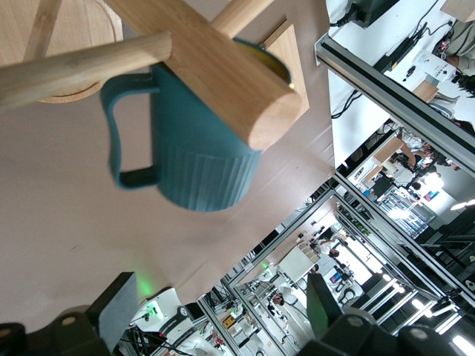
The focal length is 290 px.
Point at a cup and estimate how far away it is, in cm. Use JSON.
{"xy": [201, 148], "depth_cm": 12.2}
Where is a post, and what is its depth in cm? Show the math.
Position in the image: (215, 70)
Edge pixels: (181, 80), (225, 35)
Size in pixels = sqrt((225 - 181)^2 + (80 - 35)^2) = 63 px
Actual size ≈ 2.3 cm
Distance = focal length * actual size / size in pixels = 290 * 2.3 / 63 = 10.6 cm
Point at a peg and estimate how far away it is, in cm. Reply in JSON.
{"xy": [81, 64], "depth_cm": 8.3}
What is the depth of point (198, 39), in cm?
10.3
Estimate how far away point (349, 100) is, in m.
1.027
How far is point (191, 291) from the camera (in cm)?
152.6
